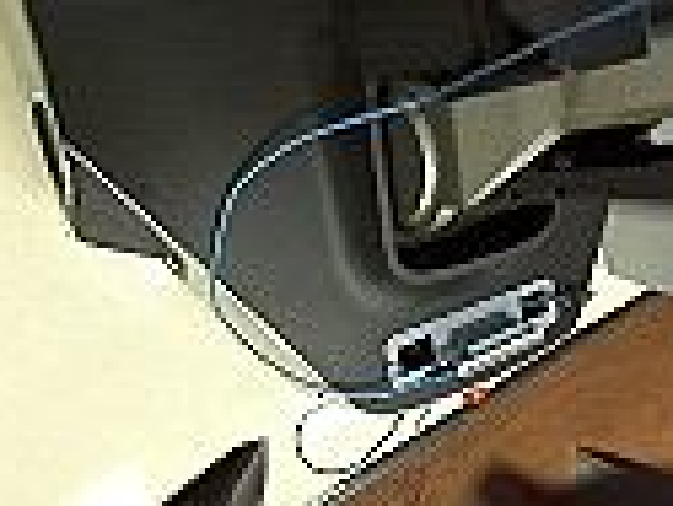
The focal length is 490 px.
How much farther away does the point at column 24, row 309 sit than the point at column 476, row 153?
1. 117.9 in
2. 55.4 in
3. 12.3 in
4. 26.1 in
3
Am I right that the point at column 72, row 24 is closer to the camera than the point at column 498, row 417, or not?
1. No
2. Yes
2
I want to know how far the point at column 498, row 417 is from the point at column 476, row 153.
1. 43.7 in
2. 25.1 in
1
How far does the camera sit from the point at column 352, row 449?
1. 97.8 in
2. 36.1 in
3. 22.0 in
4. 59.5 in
2
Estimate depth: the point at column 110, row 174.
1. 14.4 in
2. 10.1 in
1
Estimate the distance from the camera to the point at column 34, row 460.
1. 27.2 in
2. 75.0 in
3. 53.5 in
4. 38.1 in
1
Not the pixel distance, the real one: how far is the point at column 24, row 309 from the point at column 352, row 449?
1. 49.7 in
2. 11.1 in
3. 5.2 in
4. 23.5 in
4
